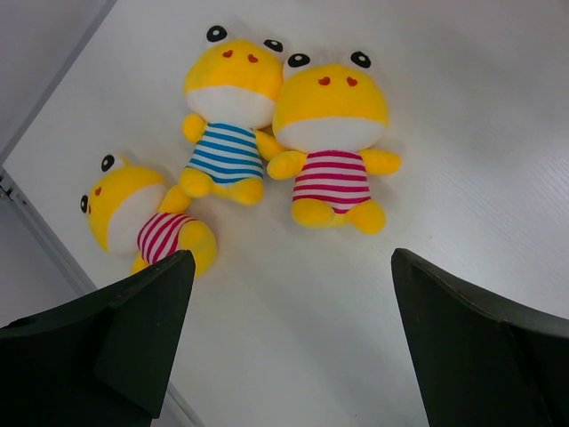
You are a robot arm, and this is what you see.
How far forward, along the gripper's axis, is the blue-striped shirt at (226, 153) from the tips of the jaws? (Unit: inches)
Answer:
Around 8.6 inches to go.
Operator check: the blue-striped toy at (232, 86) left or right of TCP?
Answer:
Confirmed: left.
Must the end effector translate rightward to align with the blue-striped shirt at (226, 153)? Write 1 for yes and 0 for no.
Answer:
0
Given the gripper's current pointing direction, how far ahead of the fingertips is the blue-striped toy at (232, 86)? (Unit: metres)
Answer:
0.253 metres forward.
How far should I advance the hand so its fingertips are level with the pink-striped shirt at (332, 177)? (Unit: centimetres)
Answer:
Roughly 17.4 centimetres.
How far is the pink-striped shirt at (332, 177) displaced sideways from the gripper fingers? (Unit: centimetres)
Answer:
I'd say 4.2 centimetres right.
